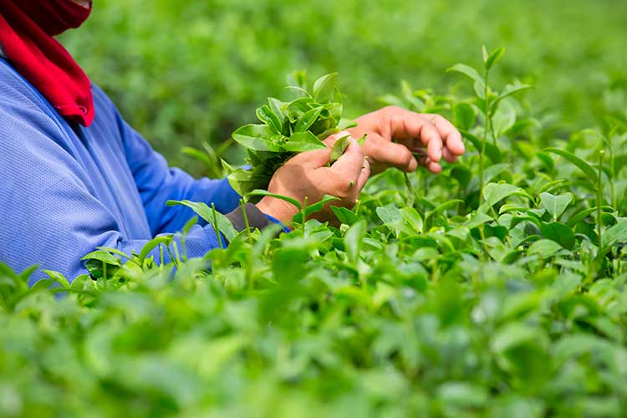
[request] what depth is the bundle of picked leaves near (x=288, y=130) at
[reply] The depth is 54.2 inches.
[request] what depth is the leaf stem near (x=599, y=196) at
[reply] The depth is 49.4 inches.
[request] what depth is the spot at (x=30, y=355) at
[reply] The depth is 39.8 inches.
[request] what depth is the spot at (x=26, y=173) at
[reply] The depth is 53.1 inches.
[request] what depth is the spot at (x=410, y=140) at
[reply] The depth is 62.5 inches.
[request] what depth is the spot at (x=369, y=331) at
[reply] The depth is 41.4 inches.
